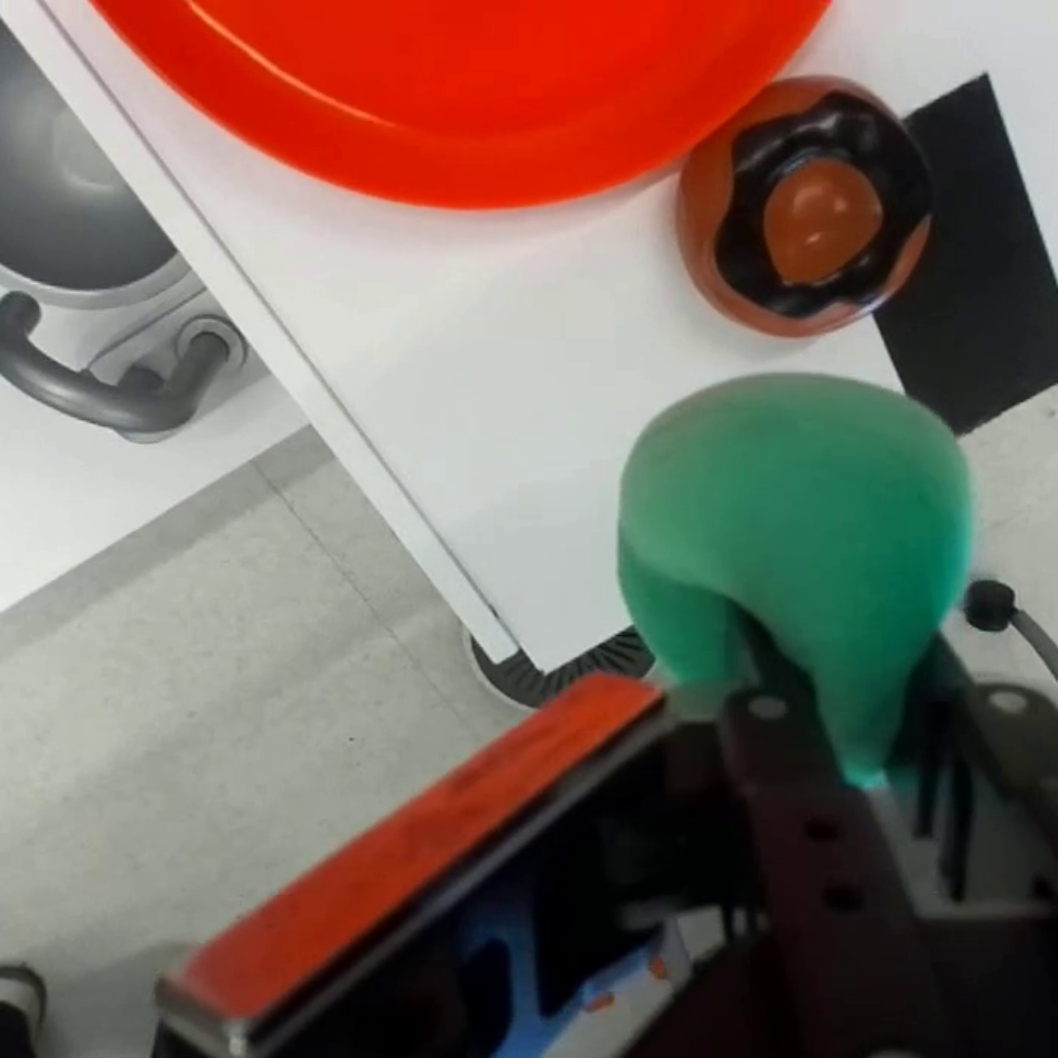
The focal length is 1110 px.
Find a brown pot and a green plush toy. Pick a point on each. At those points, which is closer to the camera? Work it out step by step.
Brown pot: pixel (803, 183), depth ~ 25.5 cm
Green plush toy: pixel (797, 473), depth ~ 15.2 cm
Depths: 15.2 < 25.5
Answer: green plush toy
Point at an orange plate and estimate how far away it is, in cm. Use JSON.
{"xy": [454, 103], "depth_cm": 25.6}
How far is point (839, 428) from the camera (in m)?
0.15
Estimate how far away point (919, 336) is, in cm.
29.9
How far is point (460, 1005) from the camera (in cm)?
8.6
